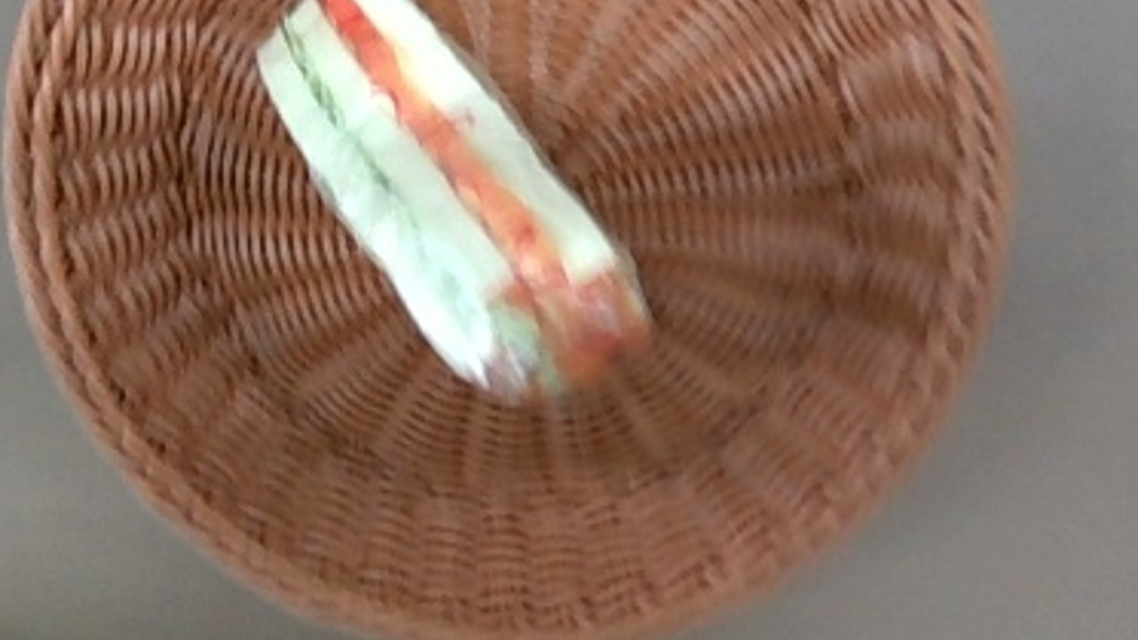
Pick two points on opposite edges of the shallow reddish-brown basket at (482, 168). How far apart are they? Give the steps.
True size ≈ 28.8 cm
Opposite edges: (30, 298), (986, 24)
Size in pixels = √((986 − 30)² + (298 − 24)²) = 994 px
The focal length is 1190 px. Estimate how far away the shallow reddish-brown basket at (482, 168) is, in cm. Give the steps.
Depth = focal length × true size / size in pixels = 1190 × 28.8 / 994 = 34.5 cm
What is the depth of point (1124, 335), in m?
0.416
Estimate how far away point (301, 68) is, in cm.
34.4
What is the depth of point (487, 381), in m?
0.292
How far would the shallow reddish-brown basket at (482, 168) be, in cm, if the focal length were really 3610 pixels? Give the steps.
Depth = focal length × true size / size in pixels = 3610 × 28.8 / 994 = 104.6 cm
